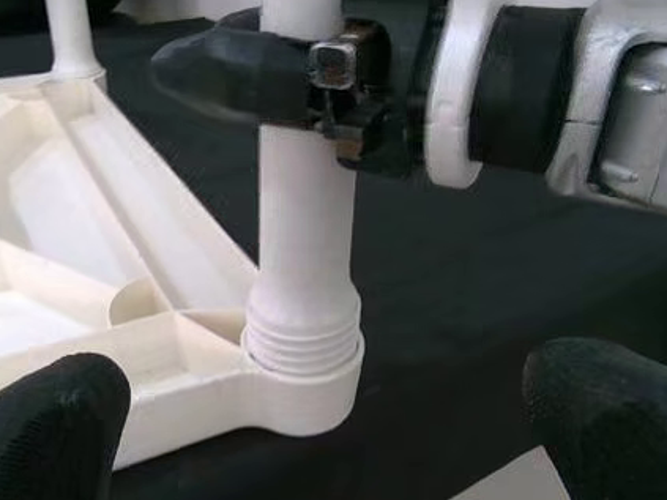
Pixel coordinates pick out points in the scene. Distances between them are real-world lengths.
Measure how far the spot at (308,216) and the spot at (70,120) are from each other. Around 41.7 cm, point to point.
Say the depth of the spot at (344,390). 29.8 cm from the camera.
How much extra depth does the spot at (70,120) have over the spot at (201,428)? 30.1 cm more distance.
